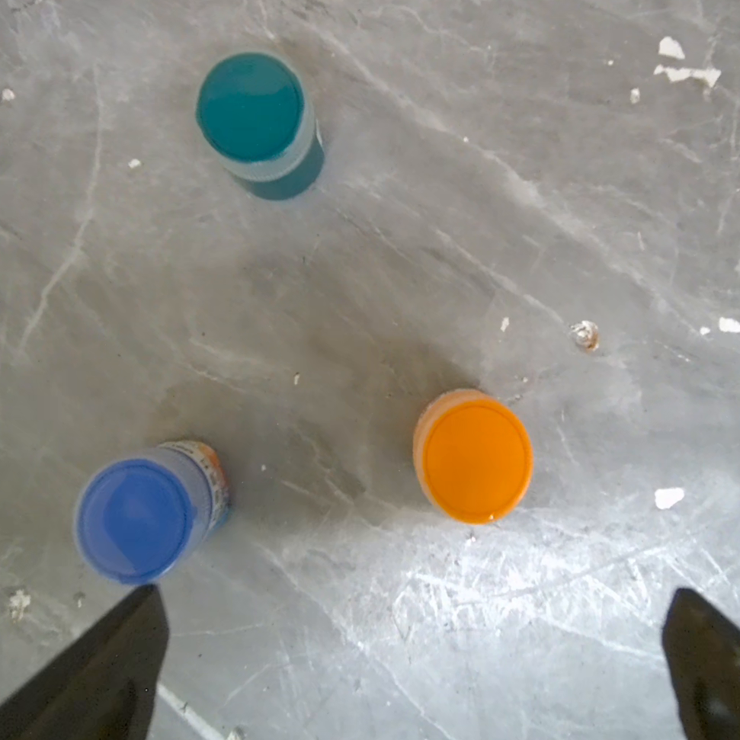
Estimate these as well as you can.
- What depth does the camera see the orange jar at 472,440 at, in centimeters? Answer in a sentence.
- The camera depth at the orange jar at 472,440 is 14.3 cm.
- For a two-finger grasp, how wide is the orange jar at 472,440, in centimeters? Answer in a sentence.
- The breadth of the orange jar at 472,440 is about 3.5 cm.
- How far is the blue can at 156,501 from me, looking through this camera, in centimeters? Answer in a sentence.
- Seen from the camera, the blue can at 156,501 lies at a depth of 14.1 cm.
